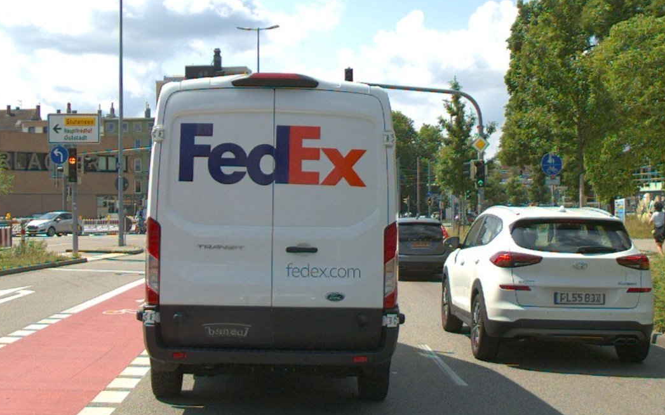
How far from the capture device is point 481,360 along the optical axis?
437 inches

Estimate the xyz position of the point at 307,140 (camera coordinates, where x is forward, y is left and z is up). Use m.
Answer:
(7.63, 0.19, 0.47)

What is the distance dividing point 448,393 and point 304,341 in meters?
1.99

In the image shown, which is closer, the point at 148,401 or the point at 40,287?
the point at 148,401

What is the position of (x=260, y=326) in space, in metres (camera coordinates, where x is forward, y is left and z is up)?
(7.52, 0.53, -0.83)

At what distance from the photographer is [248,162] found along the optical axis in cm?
759

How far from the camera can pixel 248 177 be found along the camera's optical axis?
24.9 ft

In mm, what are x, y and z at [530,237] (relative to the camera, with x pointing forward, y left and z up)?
(10718, -2044, -296)

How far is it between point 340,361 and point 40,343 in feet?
17.9

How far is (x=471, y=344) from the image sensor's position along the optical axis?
12.5m

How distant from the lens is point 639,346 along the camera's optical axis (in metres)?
11.0

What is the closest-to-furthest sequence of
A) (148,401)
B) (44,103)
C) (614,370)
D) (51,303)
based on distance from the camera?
(148,401), (614,370), (51,303), (44,103)

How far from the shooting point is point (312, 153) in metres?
7.66

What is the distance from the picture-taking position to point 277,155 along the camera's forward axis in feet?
25.0

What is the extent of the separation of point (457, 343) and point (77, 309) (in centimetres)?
639

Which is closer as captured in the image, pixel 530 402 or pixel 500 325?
pixel 530 402

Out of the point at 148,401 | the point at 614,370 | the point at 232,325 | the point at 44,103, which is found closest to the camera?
the point at 232,325

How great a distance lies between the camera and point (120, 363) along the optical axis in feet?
33.9

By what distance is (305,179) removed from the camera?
7611 millimetres

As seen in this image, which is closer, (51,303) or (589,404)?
(589,404)

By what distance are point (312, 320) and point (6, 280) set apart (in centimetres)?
1541

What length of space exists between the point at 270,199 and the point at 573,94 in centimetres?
1360

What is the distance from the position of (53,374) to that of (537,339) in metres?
5.15
